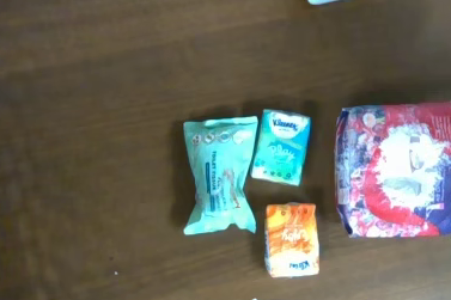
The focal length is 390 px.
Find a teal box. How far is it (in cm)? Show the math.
Pixel: (286, 127)
Edges: (275, 181), (288, 112)
Size in the image = sqrt((288 - 275)^2 + (181 - 112)^2) = 70 px
Actual size ≈ 7.4 cm
Distance from the camera = focal length * actual size / size in the image = 390 * 7.4 / 70 = 41.2 cm
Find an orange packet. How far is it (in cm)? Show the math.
Pixel: (291, 220)
Edges: (292, 203), (292, 276)
Size in the image = 276 - 203 = 73 px
Actual size ≈ 7.6 cm
Distance from the camera = focal length * actual size / size in the image = 390 * 7.6 / 73 = 40.6 cm
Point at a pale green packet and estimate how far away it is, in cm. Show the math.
Pixel: (219, 139)
Edges: (221, 120), (221, 230)
Size in the image = 230 - 120 = 110 px
Actual size ≈ 11.5 cm
Distance from the camera = focal length * actual size / size in the image = 390 * 11.5 / 110 = 40.8 cm
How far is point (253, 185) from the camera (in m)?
0.435
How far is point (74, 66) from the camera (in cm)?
43.2
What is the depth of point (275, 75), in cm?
44.7
